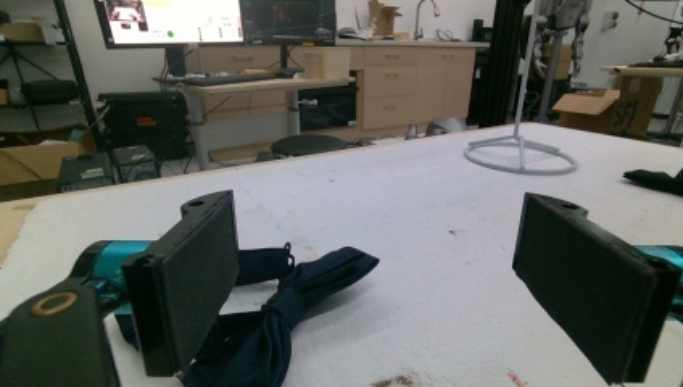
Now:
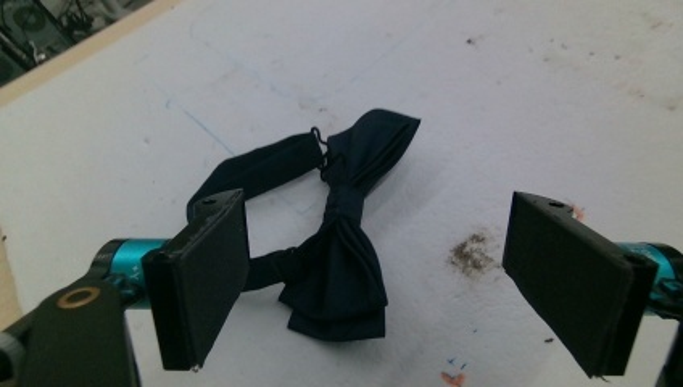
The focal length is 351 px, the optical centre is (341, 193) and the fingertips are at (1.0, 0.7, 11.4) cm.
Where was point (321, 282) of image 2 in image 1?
[225, 367]
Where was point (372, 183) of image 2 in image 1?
[318, 298]
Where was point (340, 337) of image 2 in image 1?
out of view
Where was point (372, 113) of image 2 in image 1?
[342, 249]
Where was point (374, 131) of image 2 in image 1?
[335, 257]
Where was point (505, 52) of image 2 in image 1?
[480, 244]
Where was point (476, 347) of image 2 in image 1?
out of view
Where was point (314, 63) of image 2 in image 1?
[319, 219]
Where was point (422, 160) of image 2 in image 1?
[376, 302]
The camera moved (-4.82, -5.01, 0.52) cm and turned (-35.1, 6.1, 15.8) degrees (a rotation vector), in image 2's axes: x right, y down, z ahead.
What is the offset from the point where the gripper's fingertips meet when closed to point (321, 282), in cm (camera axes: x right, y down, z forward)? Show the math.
In image 1: (225, 367)
Lens distortion: small
Without the rotation = (225, 367) rotated by (35.1, -6.1, -15.8) degrees = (218, 171)
Shift in y = 171 - 282 = -111 px
Pixels from centre = 171 - 193 = -22 px
Depth = (focal length * move down - pixels from centre * move ahead) / shift = (351 * (-5.01) - (-22) * 0.52) / (-111) = (-1758.51 - (-11.44)) / (-111) = -1747.07 / (-111) = 15.7 cm
Right of the camera = (x - centre x) * depth / focal length = (321 - 341) * 15.7 / 351 = -0.9 cm
Down from the camera = (y - centre y) * depth / focal length = (282 - 193) * 15.7 / 351 = 4.0 cm
Offset = (right, down, depth) - fingertips = (-0.9, 4.0, 15.7) - (1.0, 0.7, 11.4) = (-1.9, 3.3, 4.3) cm
Would the fingertips close on that exact spot? no
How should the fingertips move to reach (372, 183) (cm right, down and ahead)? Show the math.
In image 1: (318, 298)
Lens distortion: small
Without the rotation = (318, 298) rotated by (35.1, -6.1, -15.8) degrees = (279, 86)
Shift in y = 86 - 183 = -97 px
Pixels from centre = 86 - 193 = -107 px
Depth = (focal length * move down - pixels from centre * move ahead) / shift = (351 * (-5.01) - (-107) * 0.52) / (-97) = (-1758.51 - (-55.64)) / (-97) = -1702.87 / (-97) = 17.6 cm
Right of the camera = (x - centre x) * depth / focal length = (372 - 341) * 17.6 / 351 = 1.6 cm
Down from the camera = (y - centre y) * depth / focal length = (183 - 193) * 17.6 / 351 = -0.5 cm
Offset = (right, down, depth) - fingertips = (1.6, -0.5, 17.6) - (1.0, 0.7, 11.4) = (0.6, -1.2, 6.2) cm
Would the fingertips close on that exact spot? no
